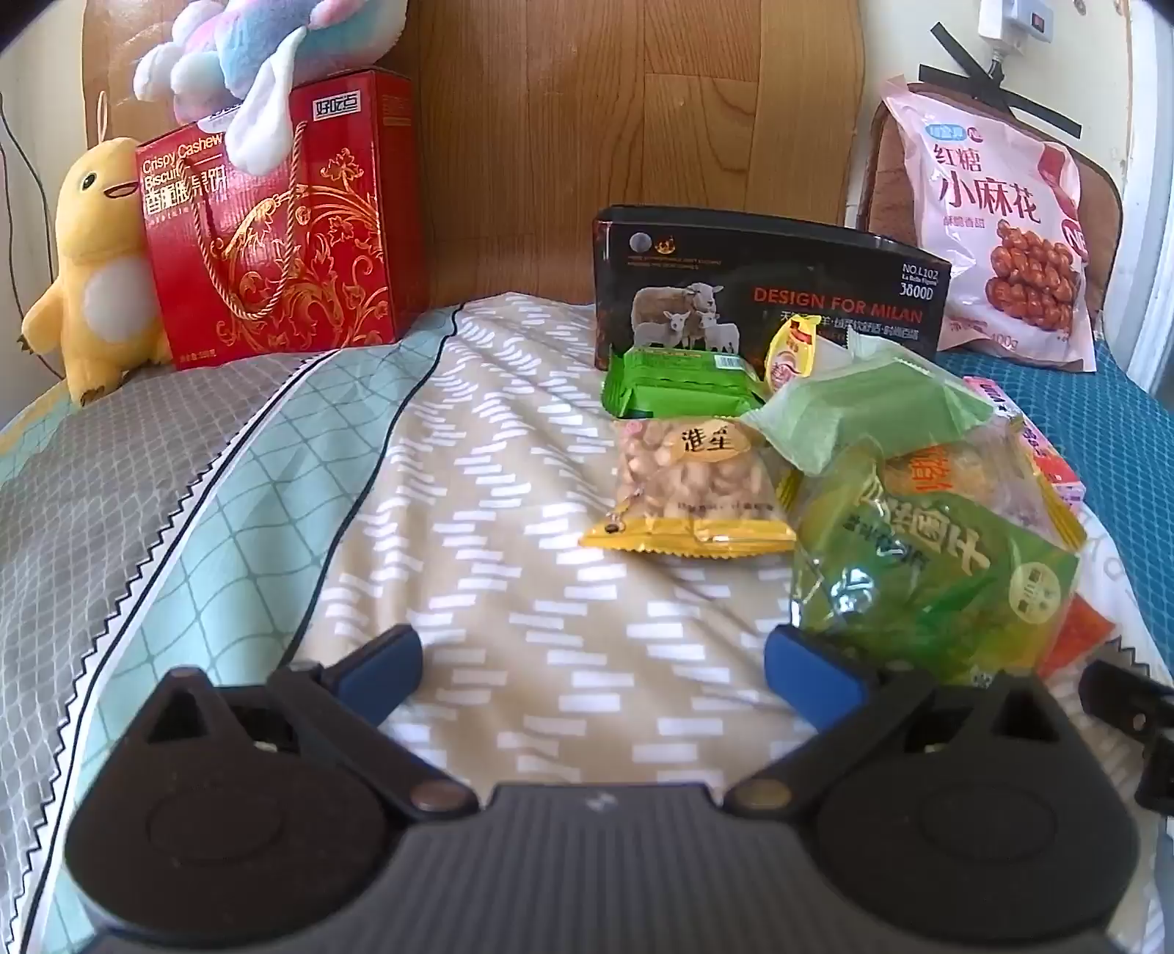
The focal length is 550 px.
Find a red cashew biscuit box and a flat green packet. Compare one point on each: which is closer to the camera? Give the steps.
Red cashew biscuit box: pixel (294, 228), depth ≈ 29.8 cm
Flat green packet: pixel (679, 379), depth ≈ 24.8 cm
Depths: 24.8 < 29.8
Closer to the camera: flat green packet
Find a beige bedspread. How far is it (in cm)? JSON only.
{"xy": [485, 514], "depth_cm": 19.8}
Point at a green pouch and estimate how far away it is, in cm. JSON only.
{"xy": [932, 573], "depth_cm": 13.2}
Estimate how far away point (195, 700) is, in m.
0.07
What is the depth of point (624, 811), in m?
0.05
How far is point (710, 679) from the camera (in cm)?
14.3
